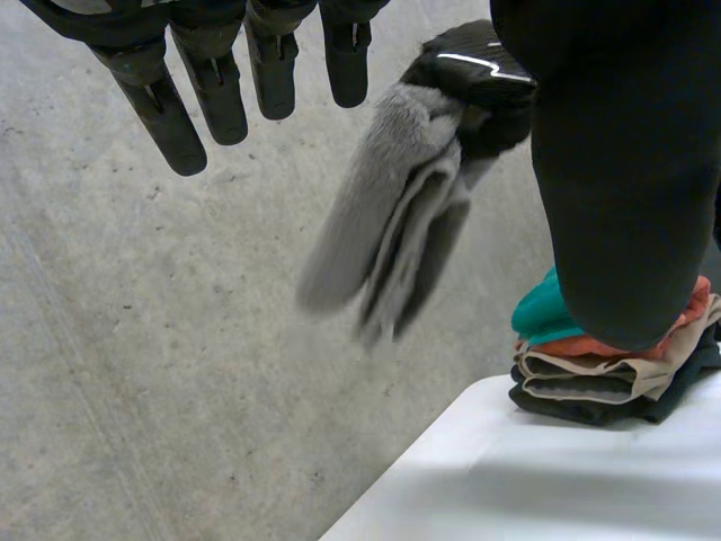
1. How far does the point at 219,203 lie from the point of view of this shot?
About 0.711 meters
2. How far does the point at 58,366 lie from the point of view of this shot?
About 0.517 meters
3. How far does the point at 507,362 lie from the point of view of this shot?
About 1.081 meters
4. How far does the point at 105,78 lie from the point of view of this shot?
About 0.651 meters
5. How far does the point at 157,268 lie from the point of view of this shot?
About 0.621 meters
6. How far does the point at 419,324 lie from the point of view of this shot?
About 0.921 meters
